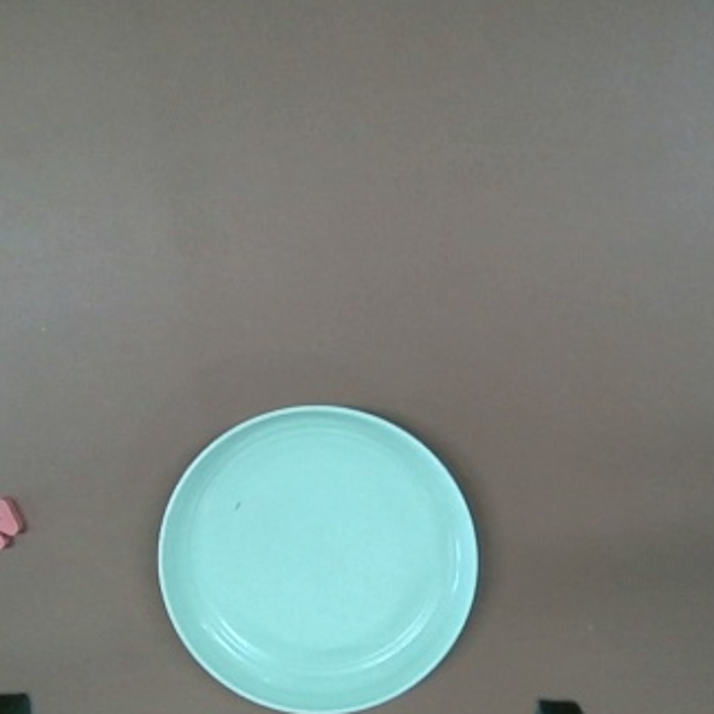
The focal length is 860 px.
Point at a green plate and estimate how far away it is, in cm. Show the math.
Position in the image: (318, 560)
Edges: (157, 560), (479, 560)
Span in the image = 479 − 157 = 322 px
Physical span ≈ 20.0 cm
Distance from the camera = focal length × physical span ÷ span in the image = 860 × 20.0 ÷ 322 = 53.4 cm
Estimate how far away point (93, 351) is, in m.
0.543
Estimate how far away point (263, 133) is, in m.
0.522
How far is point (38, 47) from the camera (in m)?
0.521
